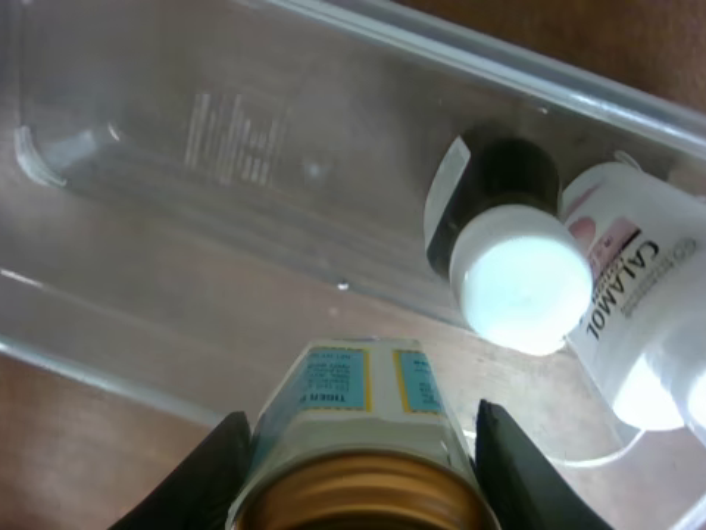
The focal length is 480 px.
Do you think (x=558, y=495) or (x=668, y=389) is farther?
(x=668, y=389)

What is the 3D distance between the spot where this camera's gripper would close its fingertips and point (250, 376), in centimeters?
19.1

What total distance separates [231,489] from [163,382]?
229 mm

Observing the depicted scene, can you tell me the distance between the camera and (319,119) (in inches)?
8.27

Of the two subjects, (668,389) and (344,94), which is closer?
(668,389)

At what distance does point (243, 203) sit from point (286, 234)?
1.00 inches

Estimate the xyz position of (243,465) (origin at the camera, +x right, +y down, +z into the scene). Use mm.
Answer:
(-20, 36, 86)

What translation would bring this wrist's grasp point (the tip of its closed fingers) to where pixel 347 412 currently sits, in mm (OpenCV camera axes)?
(2, -11, -18)

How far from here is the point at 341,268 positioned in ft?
0.786

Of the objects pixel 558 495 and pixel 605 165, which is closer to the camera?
pixel 558 495

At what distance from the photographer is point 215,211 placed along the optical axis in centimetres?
23.3

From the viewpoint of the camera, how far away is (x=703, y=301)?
0.124 metres

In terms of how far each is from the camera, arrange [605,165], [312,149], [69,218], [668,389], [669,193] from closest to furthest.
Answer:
[668,389], [669,193], [605,165], [312,149], [69,218]

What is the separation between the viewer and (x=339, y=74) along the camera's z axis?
20.1cm

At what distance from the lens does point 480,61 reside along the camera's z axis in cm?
19.4

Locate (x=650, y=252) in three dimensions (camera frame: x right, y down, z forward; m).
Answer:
(0.087, -0.004, 0.142)

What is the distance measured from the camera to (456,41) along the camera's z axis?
0.630ft

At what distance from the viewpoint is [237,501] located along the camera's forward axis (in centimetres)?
8.0

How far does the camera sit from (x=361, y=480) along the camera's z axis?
67 millimetres

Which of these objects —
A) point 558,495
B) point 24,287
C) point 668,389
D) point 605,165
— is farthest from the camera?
point 24,287

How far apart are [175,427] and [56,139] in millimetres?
183

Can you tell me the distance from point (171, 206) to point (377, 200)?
0.103m

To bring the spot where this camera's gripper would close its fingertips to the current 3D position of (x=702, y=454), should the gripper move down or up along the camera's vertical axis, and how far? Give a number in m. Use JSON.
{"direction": "down", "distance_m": 0.068}

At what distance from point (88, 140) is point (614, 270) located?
0.231m

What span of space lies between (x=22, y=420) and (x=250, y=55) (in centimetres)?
28.6

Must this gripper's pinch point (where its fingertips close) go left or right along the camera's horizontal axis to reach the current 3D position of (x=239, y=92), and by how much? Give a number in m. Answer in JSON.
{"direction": "left", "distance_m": 0.047}

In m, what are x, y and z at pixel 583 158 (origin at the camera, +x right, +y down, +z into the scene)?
(0.098, -0.046, 0.206)
